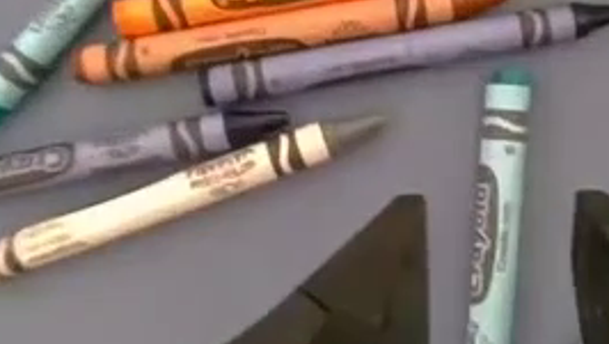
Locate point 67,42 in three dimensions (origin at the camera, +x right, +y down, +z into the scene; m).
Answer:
(-0.049, -0.027, 0.164)

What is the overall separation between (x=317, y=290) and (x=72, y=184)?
0.107 m

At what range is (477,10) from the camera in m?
0.153

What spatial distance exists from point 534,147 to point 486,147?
1.1 centimetres

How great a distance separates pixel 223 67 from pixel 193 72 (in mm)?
11

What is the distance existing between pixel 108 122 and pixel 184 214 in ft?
0.084

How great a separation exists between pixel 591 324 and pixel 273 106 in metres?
0.088

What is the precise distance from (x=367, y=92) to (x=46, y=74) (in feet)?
0.225

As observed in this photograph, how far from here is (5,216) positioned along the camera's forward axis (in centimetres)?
17.2

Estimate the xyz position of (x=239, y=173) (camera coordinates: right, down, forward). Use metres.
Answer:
(-0.013, 0.000, 0.156)

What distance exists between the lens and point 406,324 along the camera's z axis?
0.075 m

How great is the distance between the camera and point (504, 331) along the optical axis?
0.157 metres

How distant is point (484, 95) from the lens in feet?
0.515

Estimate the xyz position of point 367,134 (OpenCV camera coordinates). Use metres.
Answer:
(0.014, -0.008, 0.161)

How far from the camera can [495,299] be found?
157 mm

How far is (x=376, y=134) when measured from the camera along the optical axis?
16.1 cm

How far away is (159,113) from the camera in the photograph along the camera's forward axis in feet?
0.547

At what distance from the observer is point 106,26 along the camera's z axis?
6.55 inches
